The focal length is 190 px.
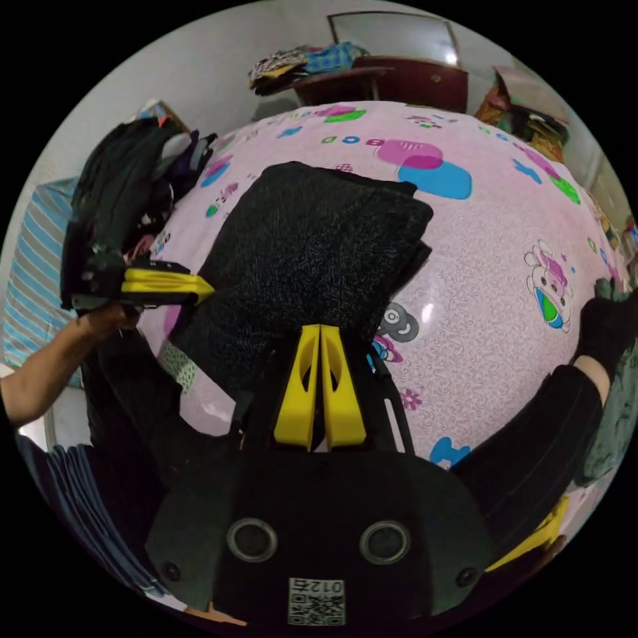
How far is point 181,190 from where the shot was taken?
595 mm

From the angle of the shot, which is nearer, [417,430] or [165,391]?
[417,430]

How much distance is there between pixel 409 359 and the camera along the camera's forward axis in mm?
208

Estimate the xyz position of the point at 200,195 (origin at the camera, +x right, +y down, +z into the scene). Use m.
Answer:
(-0.460, -0.507, 0.540)

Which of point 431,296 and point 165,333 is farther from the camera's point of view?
point 165,333

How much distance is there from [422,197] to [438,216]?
5.1 centimetres

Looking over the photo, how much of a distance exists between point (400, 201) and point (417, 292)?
0.396ft

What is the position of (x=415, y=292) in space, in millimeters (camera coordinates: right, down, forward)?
(129, -42, 225)

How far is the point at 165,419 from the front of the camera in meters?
0.251

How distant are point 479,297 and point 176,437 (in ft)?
1.623

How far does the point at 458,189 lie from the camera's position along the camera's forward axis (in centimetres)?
23.4

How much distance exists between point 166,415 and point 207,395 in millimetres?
104

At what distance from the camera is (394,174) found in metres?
0.284

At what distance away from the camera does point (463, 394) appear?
0.584ft

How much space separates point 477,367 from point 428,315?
0.094 m

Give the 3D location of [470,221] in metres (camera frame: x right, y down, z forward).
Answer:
(0.251, -0.169, 0.218)

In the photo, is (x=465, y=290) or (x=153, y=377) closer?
(x=465, y=290)

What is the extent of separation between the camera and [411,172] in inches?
10.77

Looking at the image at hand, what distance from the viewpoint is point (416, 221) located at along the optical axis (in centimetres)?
17.7

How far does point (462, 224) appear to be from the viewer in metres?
0.222

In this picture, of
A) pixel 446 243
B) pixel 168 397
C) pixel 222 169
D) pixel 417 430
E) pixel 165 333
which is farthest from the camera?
pixel 222 169

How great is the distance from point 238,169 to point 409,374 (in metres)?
0.774

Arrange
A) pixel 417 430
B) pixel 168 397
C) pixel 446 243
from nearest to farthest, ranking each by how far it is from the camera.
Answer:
pixel 417 430 → pixel 446 243 → pixel 168 397
